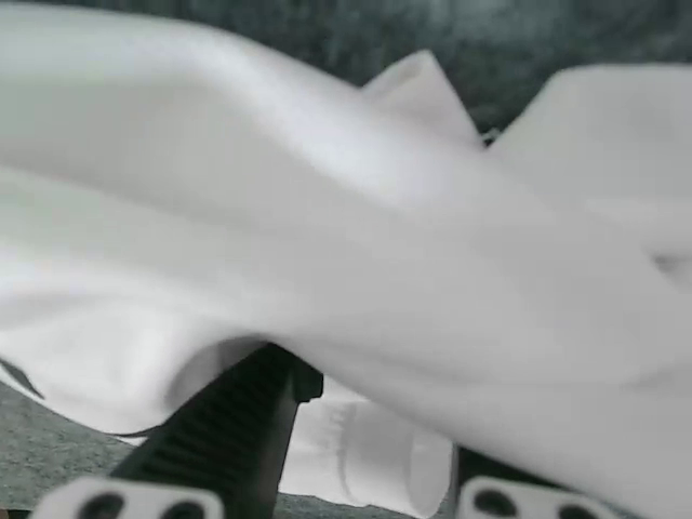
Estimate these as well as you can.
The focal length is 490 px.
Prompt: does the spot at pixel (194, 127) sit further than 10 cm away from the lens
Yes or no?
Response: no

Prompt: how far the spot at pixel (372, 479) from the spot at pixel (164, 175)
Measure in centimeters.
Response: 10.2 cm

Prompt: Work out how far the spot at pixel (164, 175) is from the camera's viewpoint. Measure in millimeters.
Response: 93 mm

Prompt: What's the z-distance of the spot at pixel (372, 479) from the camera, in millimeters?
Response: 142 mm

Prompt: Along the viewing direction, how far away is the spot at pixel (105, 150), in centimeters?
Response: 8.9 cm

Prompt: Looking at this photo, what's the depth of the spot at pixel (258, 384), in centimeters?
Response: 10.4 cm

